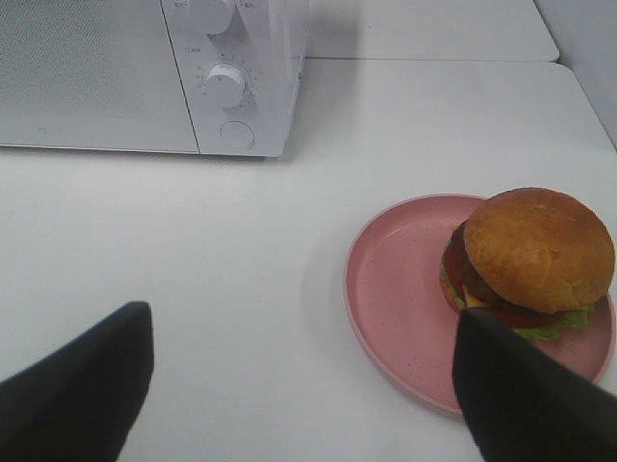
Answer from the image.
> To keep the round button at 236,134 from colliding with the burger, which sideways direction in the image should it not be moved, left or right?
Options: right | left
right
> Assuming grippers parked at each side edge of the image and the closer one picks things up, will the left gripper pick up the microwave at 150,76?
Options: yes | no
yes
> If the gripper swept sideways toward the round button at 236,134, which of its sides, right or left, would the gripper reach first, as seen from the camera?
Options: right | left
right
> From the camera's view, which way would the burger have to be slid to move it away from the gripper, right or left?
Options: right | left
right
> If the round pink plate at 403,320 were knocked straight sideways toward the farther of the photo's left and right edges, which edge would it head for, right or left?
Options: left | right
left
